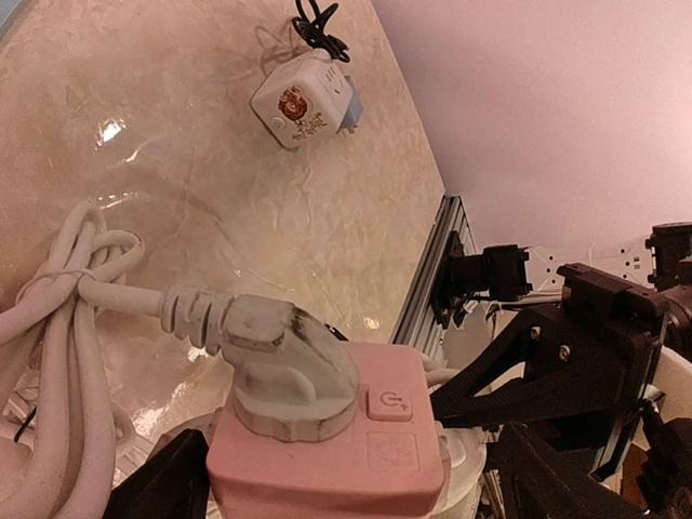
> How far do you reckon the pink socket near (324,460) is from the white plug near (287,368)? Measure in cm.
2.4 centimetres.
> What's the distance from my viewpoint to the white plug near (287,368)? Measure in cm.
8.4 centimetres.
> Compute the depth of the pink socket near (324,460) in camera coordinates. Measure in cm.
8.0 centimetres.
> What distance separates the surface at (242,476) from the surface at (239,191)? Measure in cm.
22.3 centimetres.
